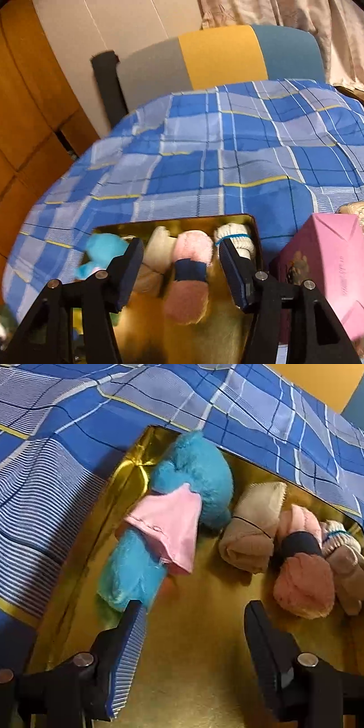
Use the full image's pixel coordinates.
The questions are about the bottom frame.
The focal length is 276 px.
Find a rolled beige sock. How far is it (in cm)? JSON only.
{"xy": [252, 530], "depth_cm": 24.1}
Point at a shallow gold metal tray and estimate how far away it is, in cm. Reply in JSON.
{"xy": [201, 713], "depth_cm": 15.6}
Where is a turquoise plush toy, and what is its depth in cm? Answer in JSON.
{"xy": [192, 485], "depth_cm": 20.6}
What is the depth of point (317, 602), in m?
0.208
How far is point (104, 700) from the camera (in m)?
0.064
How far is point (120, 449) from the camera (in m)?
0.289
